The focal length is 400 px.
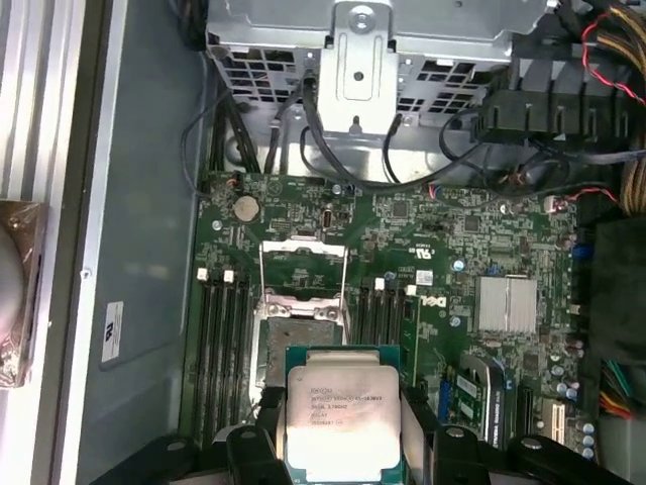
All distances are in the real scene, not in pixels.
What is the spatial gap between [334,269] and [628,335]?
202 millimetres

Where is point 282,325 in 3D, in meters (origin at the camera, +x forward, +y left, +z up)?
(0.313, 0.030, -0.061)

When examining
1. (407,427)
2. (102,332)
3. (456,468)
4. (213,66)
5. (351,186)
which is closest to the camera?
(456,468)

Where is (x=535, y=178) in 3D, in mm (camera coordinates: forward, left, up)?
(324, -175, 56)

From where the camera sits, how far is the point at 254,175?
1.069 feet

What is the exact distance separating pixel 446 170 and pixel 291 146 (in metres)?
0.13

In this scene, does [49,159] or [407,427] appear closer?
[407,427]

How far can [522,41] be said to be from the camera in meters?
0.25

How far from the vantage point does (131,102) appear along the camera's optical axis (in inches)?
7.80

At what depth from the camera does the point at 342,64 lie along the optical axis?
247 mm

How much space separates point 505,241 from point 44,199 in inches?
15.55

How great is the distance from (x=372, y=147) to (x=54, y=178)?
0.28m

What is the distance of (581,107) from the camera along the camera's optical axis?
0.828ft

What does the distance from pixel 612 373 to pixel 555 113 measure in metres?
0.19

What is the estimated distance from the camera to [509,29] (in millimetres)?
227

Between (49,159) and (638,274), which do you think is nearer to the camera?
(638,274)

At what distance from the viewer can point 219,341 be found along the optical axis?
1.035 feet

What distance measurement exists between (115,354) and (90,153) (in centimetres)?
10.7

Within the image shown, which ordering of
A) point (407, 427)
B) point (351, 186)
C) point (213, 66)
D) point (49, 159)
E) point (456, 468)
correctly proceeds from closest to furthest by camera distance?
point (456, 468)
point (407, 427)
point (351, 186)
point (213, 66)
point (49, 159)

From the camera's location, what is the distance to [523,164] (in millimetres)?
309

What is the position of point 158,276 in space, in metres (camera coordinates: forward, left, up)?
(0.265, 0.107, -0.019)

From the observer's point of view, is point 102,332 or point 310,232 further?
point 310,232

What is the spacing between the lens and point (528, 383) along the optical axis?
12.30 inches
